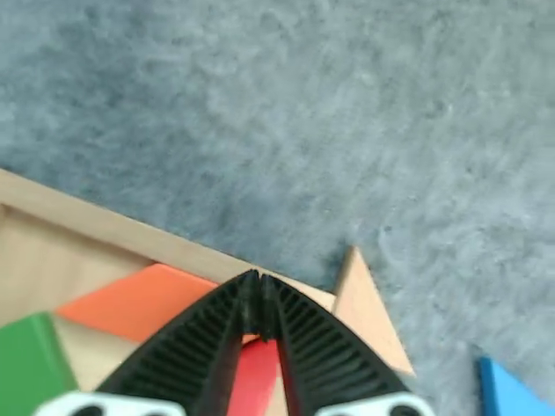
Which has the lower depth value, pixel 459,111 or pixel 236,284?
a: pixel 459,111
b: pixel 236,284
b
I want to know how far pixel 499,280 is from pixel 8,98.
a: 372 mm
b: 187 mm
b
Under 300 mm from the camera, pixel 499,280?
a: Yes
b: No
a
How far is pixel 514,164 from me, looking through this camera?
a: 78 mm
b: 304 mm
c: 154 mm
c
